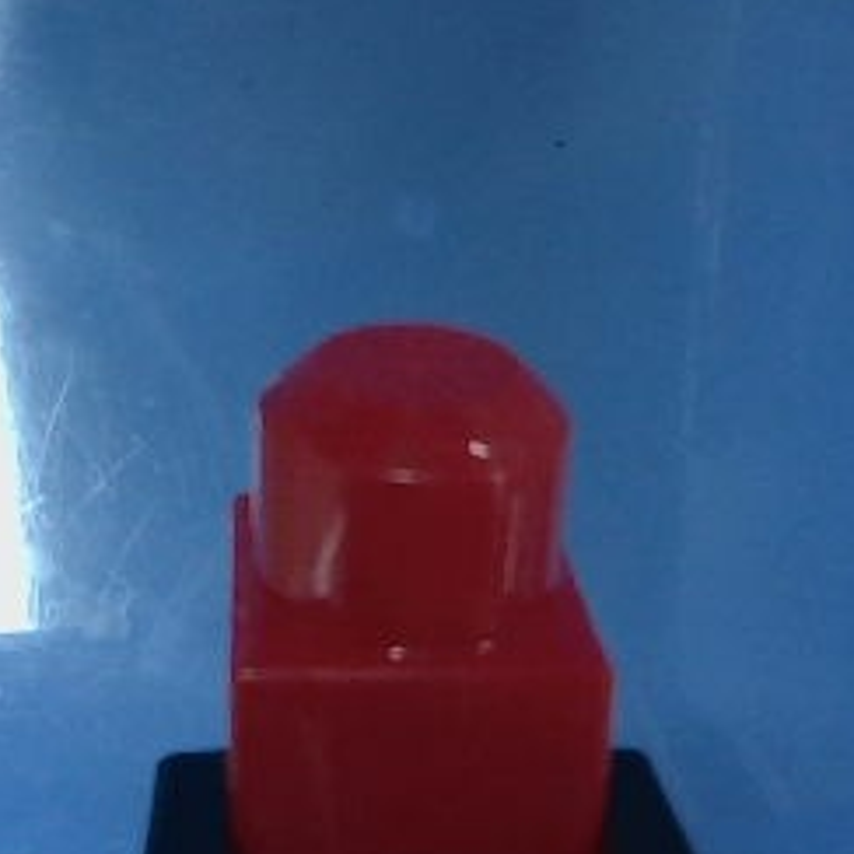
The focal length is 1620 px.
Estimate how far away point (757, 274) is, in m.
0.275
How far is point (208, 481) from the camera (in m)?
0.280
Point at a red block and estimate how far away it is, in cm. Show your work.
Location: (418, 761)
Opposite edges: (236, 686), (611, 692)
Apparent span = √((611 - 236)² + (692 - 686)²) = 375 px
Real span ≈ 3.0 cm
Distance from the camera = focal length · real span / apparent span = 1620 · 3.0 / 375 = 13.0 cm
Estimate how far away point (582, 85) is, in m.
0.262
